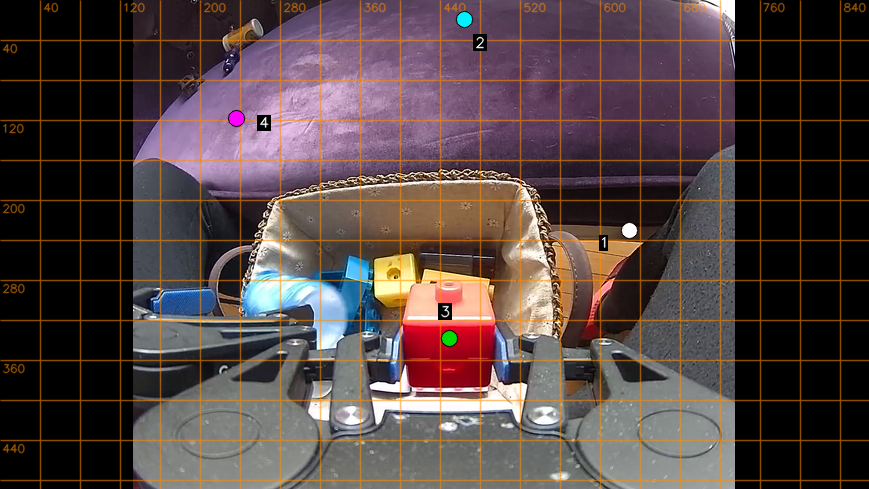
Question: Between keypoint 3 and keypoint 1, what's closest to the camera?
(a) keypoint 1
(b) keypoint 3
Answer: (b) keypoint 3

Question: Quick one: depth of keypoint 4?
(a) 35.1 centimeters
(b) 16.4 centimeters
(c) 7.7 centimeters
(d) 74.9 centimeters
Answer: (a) 35.1 centimeters

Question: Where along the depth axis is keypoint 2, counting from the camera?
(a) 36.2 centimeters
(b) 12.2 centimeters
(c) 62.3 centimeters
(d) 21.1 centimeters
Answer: (a) 36.2 centimeters

